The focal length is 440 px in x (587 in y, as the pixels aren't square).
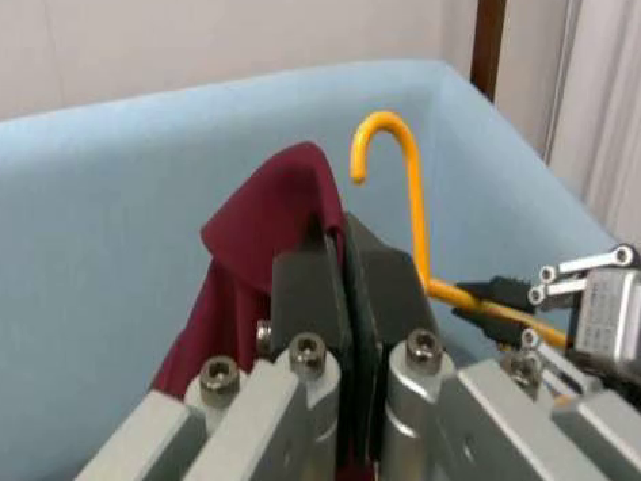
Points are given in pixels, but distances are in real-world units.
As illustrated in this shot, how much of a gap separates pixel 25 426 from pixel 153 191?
12.43 inches

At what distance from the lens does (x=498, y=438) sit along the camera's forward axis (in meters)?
0.074

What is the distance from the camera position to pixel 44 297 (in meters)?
0.564

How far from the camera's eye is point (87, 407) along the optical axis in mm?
631

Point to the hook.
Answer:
(415, 195)

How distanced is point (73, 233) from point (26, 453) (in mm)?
264

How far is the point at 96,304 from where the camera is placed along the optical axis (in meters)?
0.597

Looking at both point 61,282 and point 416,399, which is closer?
point 416,399

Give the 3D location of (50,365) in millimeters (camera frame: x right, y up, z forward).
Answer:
(-380, -132, 591)

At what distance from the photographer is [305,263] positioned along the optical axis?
0.391 feet

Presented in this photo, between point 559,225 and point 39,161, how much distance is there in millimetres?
647

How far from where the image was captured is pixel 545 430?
0.072m

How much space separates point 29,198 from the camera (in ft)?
1.732

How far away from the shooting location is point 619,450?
7.3cm

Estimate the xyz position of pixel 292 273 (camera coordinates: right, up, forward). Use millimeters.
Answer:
(-8, -6, 116)

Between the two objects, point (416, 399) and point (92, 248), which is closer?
point (416, 399)
